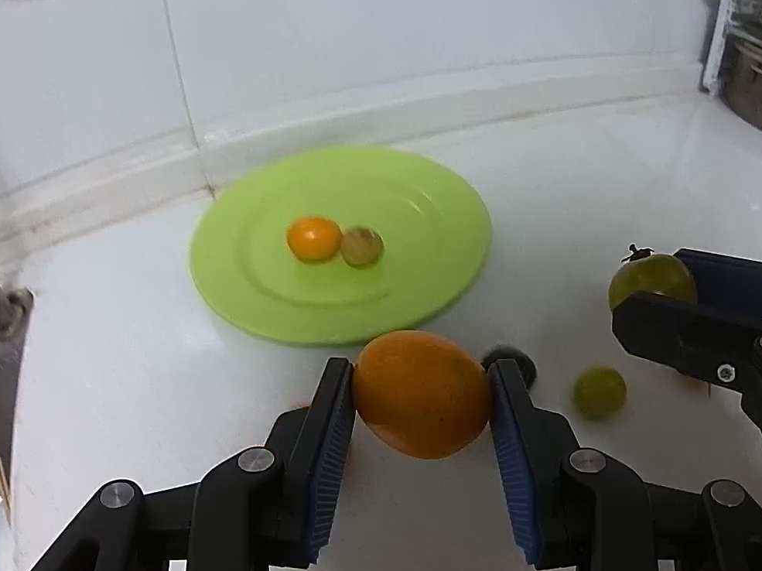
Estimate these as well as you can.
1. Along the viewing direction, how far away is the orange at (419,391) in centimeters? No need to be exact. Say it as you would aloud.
Ten centimetres.
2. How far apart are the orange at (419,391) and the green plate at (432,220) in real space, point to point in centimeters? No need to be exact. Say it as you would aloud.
Twenty-six centimetres.
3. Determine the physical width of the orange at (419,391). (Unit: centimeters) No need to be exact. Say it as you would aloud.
Three centimetres.
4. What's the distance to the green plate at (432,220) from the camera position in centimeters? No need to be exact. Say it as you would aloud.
Thirty-six centimetres.
